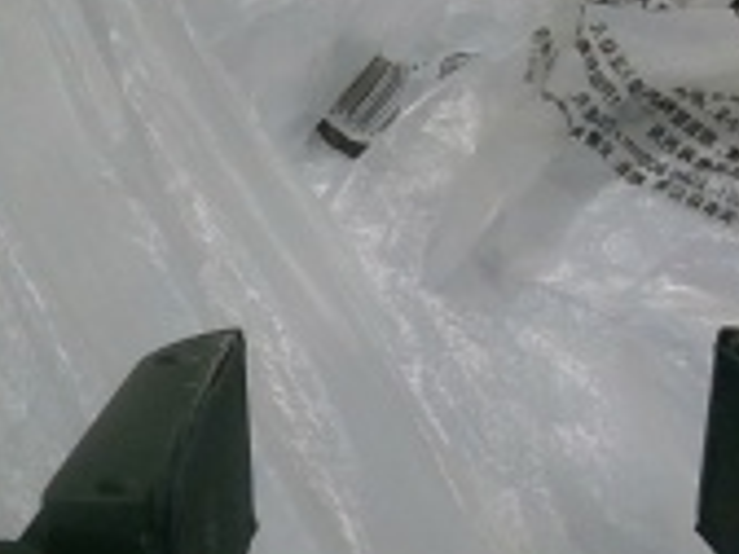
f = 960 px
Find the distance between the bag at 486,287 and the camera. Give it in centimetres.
18.0 centimetres
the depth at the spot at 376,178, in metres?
0.187 metres
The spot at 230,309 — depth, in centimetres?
18.4 centimetres
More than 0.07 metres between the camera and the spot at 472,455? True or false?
True
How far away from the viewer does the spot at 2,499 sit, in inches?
7.0 inches
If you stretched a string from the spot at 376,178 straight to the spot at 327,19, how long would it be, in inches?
2.4 inches
